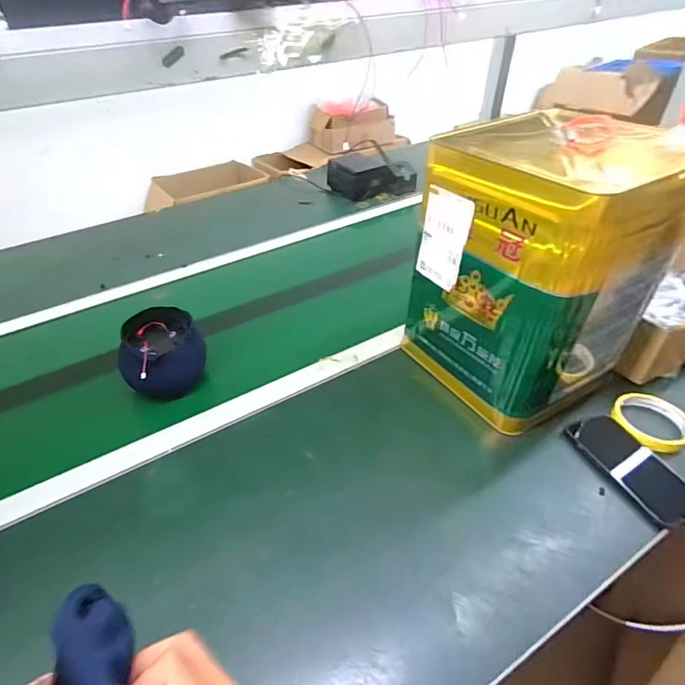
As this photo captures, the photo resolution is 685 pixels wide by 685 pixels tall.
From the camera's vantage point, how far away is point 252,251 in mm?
1199

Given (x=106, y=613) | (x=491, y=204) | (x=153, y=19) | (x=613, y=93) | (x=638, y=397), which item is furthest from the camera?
(x=613, y=93)

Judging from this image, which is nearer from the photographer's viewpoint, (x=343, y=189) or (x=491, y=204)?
(x=491, y=204)

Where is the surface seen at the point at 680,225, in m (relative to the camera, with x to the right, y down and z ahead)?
(0.376, -0.136, 0.562)

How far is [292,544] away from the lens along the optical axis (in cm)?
55.9

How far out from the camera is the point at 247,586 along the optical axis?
20.06 inches

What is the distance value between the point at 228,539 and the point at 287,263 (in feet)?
2.759

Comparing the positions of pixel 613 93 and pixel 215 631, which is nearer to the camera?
pixel 215 631

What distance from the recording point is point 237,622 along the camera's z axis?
0.480m

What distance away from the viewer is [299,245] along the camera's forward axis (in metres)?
1.247

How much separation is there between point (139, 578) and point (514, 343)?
51.6cm

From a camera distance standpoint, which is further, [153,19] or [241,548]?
[241,548]

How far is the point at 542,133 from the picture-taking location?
57.2 cm

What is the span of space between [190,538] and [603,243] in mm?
558

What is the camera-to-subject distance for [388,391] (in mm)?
721

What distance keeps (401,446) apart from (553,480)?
18.9 cm

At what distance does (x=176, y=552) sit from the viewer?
519 mm

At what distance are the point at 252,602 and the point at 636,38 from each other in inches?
112.37

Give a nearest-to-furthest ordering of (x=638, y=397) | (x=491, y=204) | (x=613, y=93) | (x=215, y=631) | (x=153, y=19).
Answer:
(x=153, y=19) < (x=215, y=631) < (x=491, y=204) < (x=638, y=397) < (x=613, y=93)

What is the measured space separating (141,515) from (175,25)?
1.770ft

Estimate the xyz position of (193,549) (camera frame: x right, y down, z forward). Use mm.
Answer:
(-180, 244, 525)

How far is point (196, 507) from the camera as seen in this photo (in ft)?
1.849

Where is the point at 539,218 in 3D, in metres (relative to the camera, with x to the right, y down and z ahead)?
(0.197, -0.130, 0.488)
